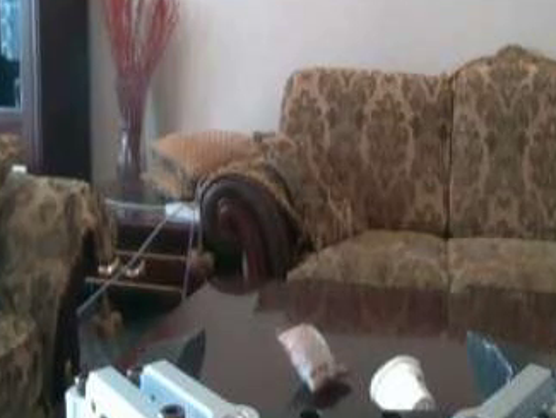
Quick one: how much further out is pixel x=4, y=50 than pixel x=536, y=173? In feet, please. Pixel x=4, y=50 sits deeper in the scene than pixel x=536, y=173, by 1.8 ft.
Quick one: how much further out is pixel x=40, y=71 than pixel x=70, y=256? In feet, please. Pixel x=40, y=71 sits deeper in the scene than pixel x=70, y=256, by 3.9 ft.
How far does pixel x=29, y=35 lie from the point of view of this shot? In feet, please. The distance from the camera to pixel x=29, y=35 comes out to 8.8 ft.
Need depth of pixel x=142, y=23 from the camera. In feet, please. The camera sees pixel x=142, y=23 at a depth of 9.5 ft.
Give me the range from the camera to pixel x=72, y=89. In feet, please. Seen from the camera, pixel x=72, y=89 lies at a depth of 9.6 ft.
